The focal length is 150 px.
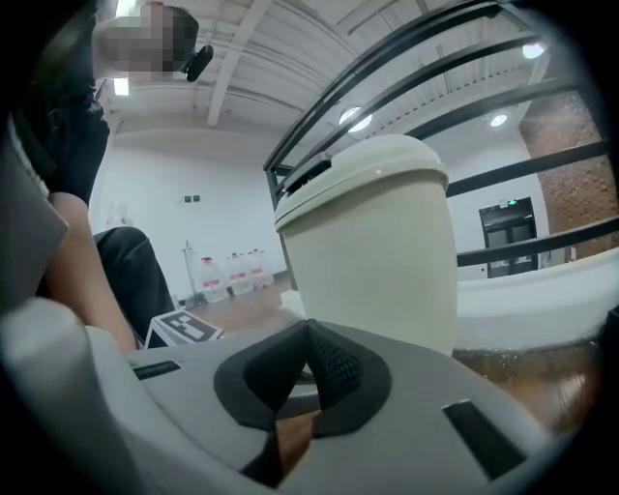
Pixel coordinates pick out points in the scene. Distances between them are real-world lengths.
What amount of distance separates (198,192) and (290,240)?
240.0 cm

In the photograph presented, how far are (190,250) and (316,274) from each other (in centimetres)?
218.2

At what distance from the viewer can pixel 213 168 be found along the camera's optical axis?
1.964 m

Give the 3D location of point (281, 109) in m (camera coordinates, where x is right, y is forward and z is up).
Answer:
(-0.552, 2.347, 2.768)

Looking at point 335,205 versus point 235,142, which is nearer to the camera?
point 335,205

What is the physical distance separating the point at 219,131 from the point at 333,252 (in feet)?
10.832

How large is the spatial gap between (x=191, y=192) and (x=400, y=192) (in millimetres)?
2547

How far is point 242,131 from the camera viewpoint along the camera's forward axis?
231.4 centimetres

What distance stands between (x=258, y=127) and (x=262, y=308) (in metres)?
3.422

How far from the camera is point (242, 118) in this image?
7.444 feet

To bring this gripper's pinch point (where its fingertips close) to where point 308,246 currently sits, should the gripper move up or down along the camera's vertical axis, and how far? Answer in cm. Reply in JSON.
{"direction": "up", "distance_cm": 5.1}

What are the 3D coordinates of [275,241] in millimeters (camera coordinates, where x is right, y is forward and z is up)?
(-562, 2400, 49)

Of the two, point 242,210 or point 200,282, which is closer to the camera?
point 200,282

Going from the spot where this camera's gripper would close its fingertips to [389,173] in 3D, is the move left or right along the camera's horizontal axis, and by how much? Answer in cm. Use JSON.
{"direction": "right", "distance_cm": 6.8}

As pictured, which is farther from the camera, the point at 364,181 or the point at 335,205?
the point at 335,205

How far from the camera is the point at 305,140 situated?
3119 mm

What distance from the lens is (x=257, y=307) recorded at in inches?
42.12

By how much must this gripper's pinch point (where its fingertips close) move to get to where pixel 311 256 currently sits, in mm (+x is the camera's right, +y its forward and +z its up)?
(11, 76, 37)

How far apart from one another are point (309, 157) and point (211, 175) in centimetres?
213.2

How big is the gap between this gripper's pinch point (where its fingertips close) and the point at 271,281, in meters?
2.085

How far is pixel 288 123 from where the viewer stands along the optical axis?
9.058ft

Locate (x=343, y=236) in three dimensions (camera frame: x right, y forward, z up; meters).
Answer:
(0.034, 0.141, 0.008)

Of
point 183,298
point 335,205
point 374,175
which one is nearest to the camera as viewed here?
point 374,175

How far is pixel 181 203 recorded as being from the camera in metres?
1.652

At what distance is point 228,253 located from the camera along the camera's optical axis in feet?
6.379

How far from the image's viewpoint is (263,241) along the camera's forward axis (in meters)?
2.285

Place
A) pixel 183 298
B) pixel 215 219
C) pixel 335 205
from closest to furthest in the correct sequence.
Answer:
1. pixel 335 205
2. pixel 183 298
3. pixel 215 219
